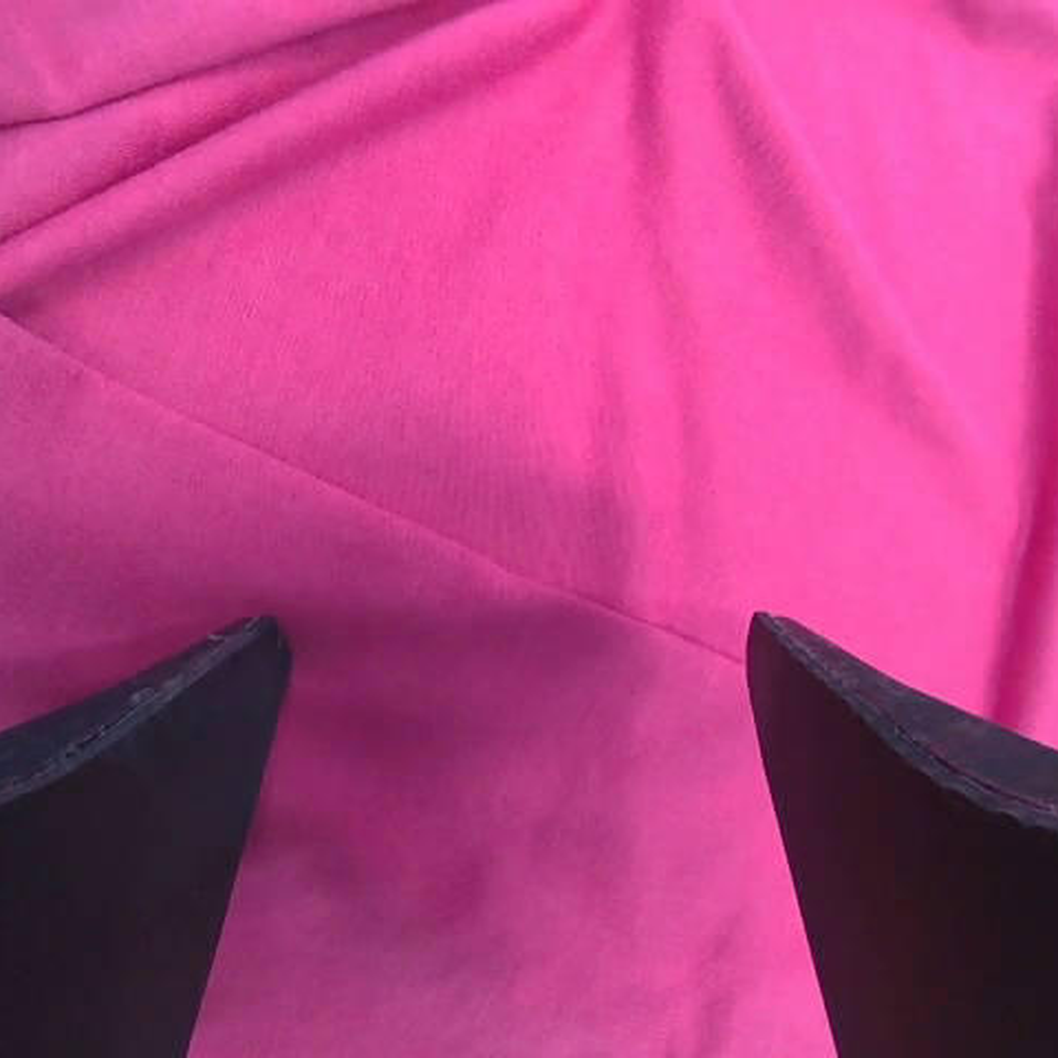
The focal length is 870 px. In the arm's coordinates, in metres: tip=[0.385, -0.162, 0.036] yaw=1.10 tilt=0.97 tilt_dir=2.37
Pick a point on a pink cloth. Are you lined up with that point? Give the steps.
Pink cloth: pixel (521, 342)
Spot straight below the gripper: (483, 628)
Offset right in the picture ≈ 0.007 m
Offset up in the picture ≈ 0.055 m
Picture right, in the arm's axes = (cos(yaw), sin(yaw)) = (cos(1.10), sin(1.10)) = (0.454, 0.891)
Picture up, in the arm's axes = (-sin(yaw), cos(yaw)) = (-0.891, 0.454)
Move = offset right × picture right + offset up × picture up = 0.007 × (0.454, 0.891) + 0.055 × (-0.891, 0.454) = (-0.046, 0.031) m
Goal = tip + move = (0.385, -0.162) + (-0.046, 0.031) = (0.339, -0.131) m
Distance to move = √((-0.046)² + 0.031²) = 0.055 m
Lined up (within 0.02 m)? 0.055 ≥ 0.02, so no
